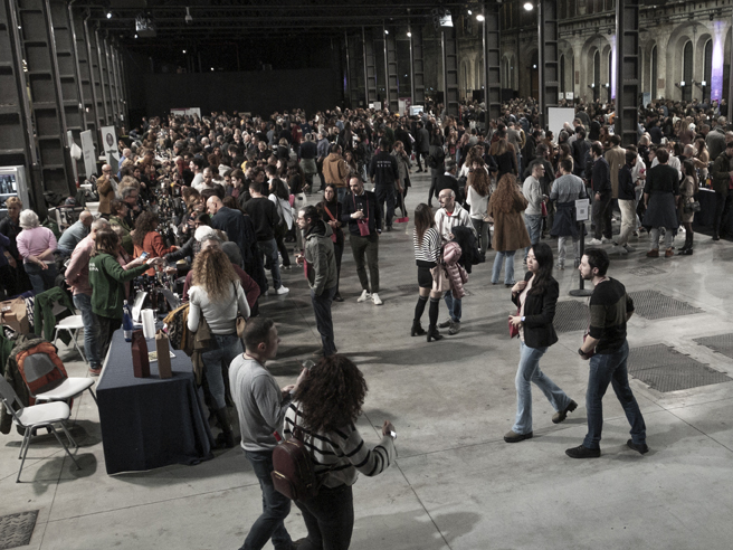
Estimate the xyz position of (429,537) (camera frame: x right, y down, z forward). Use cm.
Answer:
(41, 168, 511)

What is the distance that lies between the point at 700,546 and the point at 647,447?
134 cm

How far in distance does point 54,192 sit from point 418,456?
1404cm

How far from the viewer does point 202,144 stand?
23.9 meters

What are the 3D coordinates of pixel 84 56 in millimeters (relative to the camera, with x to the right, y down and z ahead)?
(-11145, -8711, 32716)

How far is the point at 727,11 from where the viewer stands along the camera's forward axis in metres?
33.3

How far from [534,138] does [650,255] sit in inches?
243

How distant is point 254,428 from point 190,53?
66.7 m

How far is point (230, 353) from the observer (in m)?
6.48

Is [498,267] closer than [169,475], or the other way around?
[169,475]

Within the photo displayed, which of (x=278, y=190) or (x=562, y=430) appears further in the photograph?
(x=278, y=190)

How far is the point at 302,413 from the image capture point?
3903 mm

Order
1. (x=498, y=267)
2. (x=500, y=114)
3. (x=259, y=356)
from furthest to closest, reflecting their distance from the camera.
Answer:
(x=500, y=114), (x=498, y=267), (x=259, y=356)

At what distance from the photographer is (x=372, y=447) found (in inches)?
158

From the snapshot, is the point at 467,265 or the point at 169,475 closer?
the point at 169,475

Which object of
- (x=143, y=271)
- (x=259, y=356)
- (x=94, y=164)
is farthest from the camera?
(x=94, y=164)

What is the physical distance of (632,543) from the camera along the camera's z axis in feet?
15.8

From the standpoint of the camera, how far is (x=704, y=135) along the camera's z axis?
18151 millimetres

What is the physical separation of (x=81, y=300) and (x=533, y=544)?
213 inches

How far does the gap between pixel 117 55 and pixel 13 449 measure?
52226 mm

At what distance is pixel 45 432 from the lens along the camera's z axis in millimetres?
6851

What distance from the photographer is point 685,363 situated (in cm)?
785

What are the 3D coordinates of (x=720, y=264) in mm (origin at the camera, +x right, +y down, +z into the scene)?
(5477, -162, 11853)
